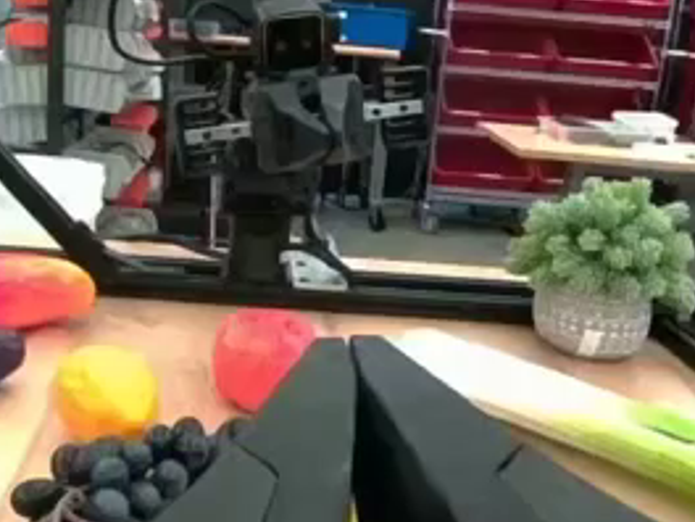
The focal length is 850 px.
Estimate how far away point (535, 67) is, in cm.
407.2
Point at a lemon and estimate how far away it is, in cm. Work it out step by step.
Location: (103, 386)
Endpoints: (56, 392), (156, 392)
Size in pixels = 156 - 56 = 100 px
True size ≈ 5.7 cm
Depth = focal length * true size / size in pixels = 850 * 5.7 / 100 = 48.5 cm
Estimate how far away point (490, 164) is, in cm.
429.6
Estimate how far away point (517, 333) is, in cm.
73.1
